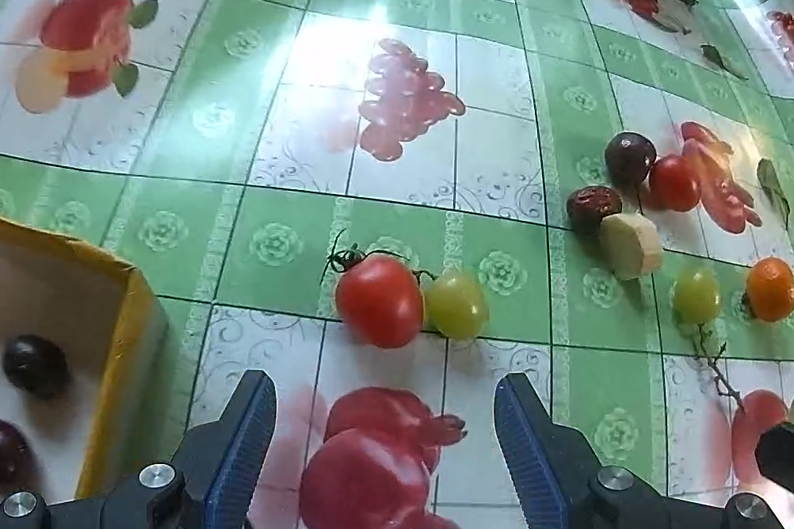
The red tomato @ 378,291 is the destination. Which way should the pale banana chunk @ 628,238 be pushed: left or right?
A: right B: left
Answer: B
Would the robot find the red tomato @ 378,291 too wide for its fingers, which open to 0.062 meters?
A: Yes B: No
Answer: B
